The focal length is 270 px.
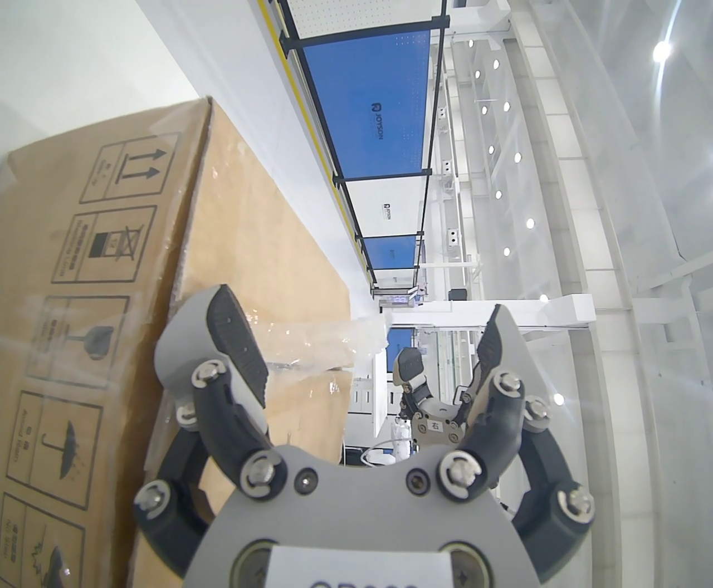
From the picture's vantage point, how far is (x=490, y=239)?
22.768 feet

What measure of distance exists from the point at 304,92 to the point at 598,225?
540.1 centimetres

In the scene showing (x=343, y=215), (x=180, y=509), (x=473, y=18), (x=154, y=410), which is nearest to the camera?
(x=180, y=509)

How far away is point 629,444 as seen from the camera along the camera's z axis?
4.035m

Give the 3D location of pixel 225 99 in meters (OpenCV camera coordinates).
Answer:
(-0.692, -0.985, 1.292)

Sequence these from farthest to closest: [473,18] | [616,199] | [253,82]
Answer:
[473,18] > [616,199] > [253,82]

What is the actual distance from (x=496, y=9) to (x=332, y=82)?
236.35 inches

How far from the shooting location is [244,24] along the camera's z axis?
138.8 cm

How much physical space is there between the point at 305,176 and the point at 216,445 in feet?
8.528

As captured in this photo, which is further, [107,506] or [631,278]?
[631,278]

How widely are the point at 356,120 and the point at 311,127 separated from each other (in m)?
0.427

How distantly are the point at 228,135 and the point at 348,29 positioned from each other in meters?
2.418

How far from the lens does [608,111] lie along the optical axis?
417.3 centimetres

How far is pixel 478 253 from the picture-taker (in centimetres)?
694.8

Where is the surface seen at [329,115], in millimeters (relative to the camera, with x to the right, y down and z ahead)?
(-299, -1651, 2407)

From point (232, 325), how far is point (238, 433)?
45mm

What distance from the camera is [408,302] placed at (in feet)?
20.851

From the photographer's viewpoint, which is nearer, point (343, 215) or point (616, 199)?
point (343, 215)

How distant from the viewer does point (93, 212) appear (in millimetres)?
110

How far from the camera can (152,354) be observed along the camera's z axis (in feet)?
0.306

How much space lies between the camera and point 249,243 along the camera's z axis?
152mm

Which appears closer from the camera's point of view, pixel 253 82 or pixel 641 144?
pixel 253 82

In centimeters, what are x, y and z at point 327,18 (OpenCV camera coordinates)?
(-24.1, -188.7, 170.4)
